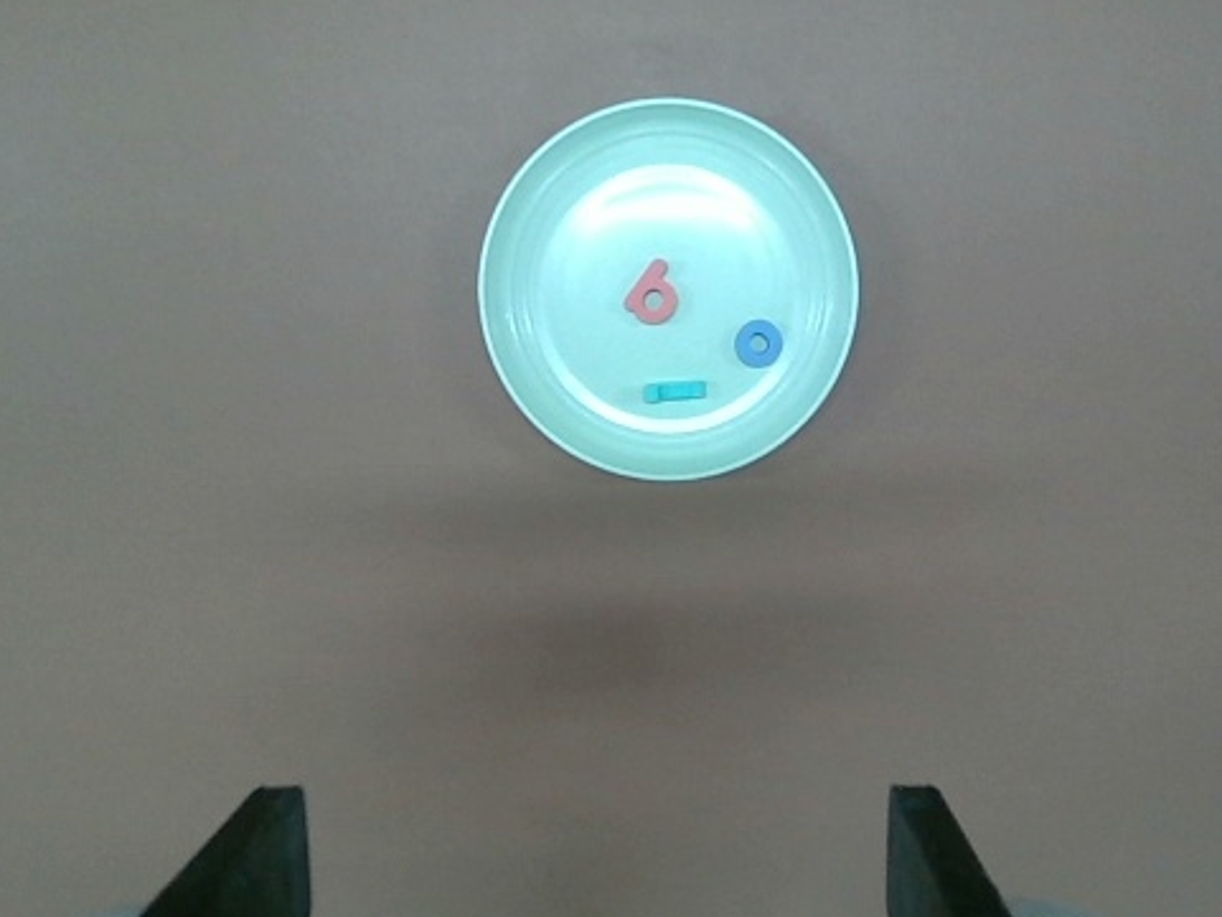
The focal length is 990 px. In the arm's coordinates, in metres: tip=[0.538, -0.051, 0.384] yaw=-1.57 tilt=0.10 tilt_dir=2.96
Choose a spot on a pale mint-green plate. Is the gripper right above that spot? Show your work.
Pale mint-green plate: at (682, 379)
Where the gripper would land: (657, 417)
Offset right in the image ≈ 0.014 m
Offset up in the image ≈ 0.020 m
Image right, in the arm's axes = (cos(yaw), sin(yaw)) = (cos(-1.57), sin(-1.57)) = (0.001, -1.000)
Image up, in the arm's axes = (-sin(yaw), cos(yaw)) = (1.000, 0.001)
Move = offset right × image right + offset up × image up = 0.014 × (0.001, -1.000) + 0.020 × (1.000, 0.001) = (0.020, -0.014) m
Target = tip + move = (0.538, -0.051) + (0.020, -0.014) = (0.558, -0.065) m
Distance to move = √(0.020² + (-0.014)²) = 0.024 m
Lined up (within 0.02 m)? 0.024 ≥ 0.02, so no
